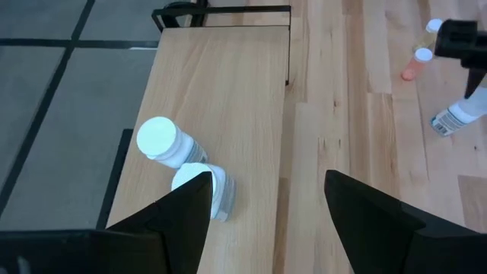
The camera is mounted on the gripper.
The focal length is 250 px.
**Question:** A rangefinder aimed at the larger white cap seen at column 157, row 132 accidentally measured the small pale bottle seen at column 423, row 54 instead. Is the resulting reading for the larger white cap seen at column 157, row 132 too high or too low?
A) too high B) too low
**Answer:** A)

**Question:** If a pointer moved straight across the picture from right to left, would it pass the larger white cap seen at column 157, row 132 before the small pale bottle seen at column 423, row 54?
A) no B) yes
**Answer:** A)

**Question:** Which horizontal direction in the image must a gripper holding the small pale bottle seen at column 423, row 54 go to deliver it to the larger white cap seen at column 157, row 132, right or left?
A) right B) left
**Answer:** B)

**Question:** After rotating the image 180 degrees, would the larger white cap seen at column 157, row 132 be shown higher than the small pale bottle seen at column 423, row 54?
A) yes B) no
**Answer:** A)

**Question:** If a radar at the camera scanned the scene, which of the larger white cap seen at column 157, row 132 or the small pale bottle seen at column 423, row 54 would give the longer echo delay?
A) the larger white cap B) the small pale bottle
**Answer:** B)

